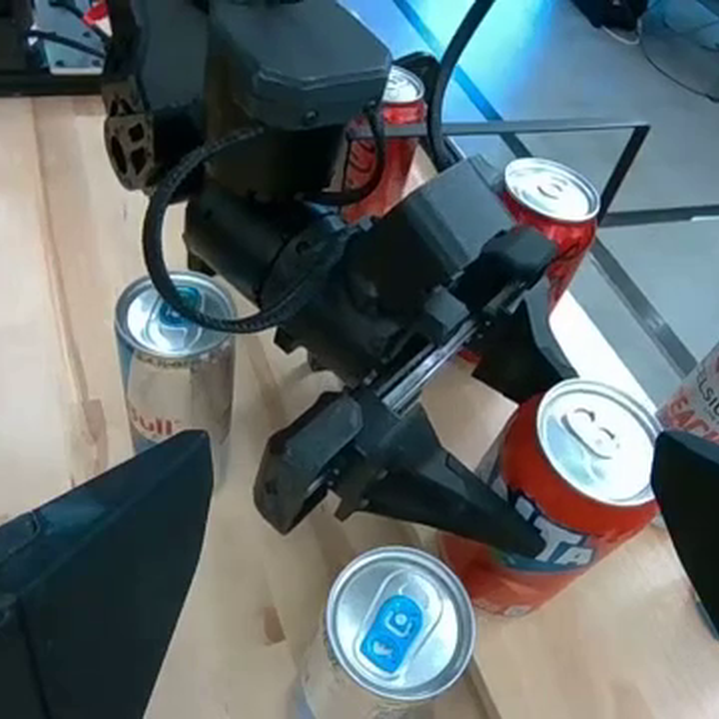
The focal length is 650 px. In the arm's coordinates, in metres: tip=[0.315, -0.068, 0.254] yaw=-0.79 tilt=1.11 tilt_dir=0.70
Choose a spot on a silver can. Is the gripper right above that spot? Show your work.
Silver can: pixel (388, 656)
Going straight down, the gripper lands at: (346, 691)
Error right in the picture ~ 0.013 m
Error up in the picture ~ 0.011 m
Picture right, in the arm's axes = (cos(yaw), sin(yaw)) = (cos(-0.79), sin(-0.79)) = (0.704, -0.710)
Picture up, in the arm's axes = (-sin(yaw), cos(yaw)) = (0.710, 0.704)
Move = error right * picture right + error up * picture up = 0.013 * (0.704, -0.710) + 0.011 * (0.710, 0.704) = (0.017, -0.001) m
Target = tip + move = (0.315, -0.068) + (0.017, -0.001) = (0.332, -0.069) m
Length of the move = sqrt(0.017**2 + (-0.001)**2) = 0.017 m
Lined up (within 0.02 m)? 0.017 < 0.02, so yes
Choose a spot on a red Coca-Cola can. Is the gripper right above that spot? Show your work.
Red Coca-Cola can: pixel (402, 96)
Going straight down, the gripper lands at: (346, 691)
Error right in the picture ~ 0.022 m
Error up in the picture ~ 0.398 m
Picture right, in the arm's axes = (cos(yaw), sin(yaw)) = (cos(-0.79), sin(-0.79)) = (0.704, -0.710)
Picture up, in the arm's axes = (-sin(yaw), cos(yaw)) = (0.710, 0.704)
Move = error right * picture right + error up * picture up = 0.022 * (0.704, -0.710) + 0.398 * (0.710, 0.704) = (0.298, 0.265) m
Target = tip + move = (0.315, -0.068) + (0.298, 0.265) = (0.613, 0.197) m
Length of the move = sqrt(0.298**2 + 0.265**2) = 0.399 m
Lined up (within 0.02 m)? 0.399 >= 0.02, so no
